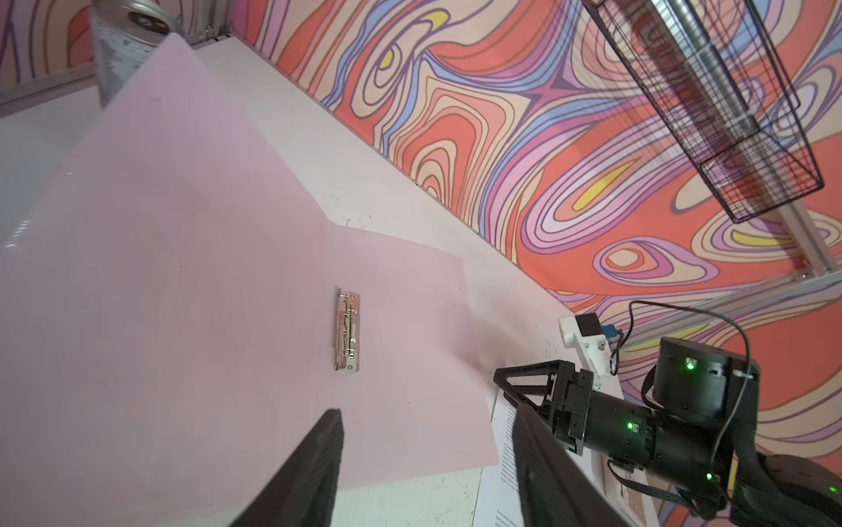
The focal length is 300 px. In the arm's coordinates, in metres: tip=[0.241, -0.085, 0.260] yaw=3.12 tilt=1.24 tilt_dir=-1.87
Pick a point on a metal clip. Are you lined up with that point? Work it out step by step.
Metal clip: pixel (349, 299)
Spot straight below the gripper: (235, 484)
Gap right in the image: about 0.069 m
Gap up in the image: about 0.191 m
Image right, in the arm's axes = (cos(yaw), sin(yaw)) = (cos(3.12), sin(3.12)) = (-1.000, 0.022)
Image up, in the arm's axes = (-sin(yaw), cos(yaw)) = (-0.022, -1.000)
Move = gap right * image right + gap up * image up = 0.069 * (-1.000, 0.022) + 0.191 * (-0.022, -1.000) = (-0.073, -0.189) m
Target = tip + move = (0.241, -0.085) + (-0.073, -0.189) = (0.168, -0.274) m
Distance to move = sqrt((-0.073)^2 + (-0.189)^2) = 0.203 m
Lined up (within 0.02 m)? 0.203 >= 0.02, so no
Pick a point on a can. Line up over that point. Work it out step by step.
Can: pixel (130, 24)
Spot straight below the gripper: (235, 484)
Gap right in the image: about -0.193 m
Gap up in the image: about 0.249 m
Image right, in the arm's axes = (cos(yaw), sin(yaw)) = (cos(3.12), sin(3.12)) = (-1.000, 0.022)
Image up, in the arm's axes = (-sin(yaw), cos(yaw)) = (-0.022, -1.000)
Move = gap right * image right + gap up * image up = -0.193 * (-1.000, 0.022) + 0.249 * (-0.022, -1.000) = (0.188, -0.253) m
Target = tip + move = (0.241, -0.085) + (0.188, -0.253) = (0.429, -0.338) m
Distance to move = sqrt(0.188^2 + (-0.253)^2) = 0.315 m
Lined up before the move (within 0.02 m)? 0.315 >= 0.02, so no
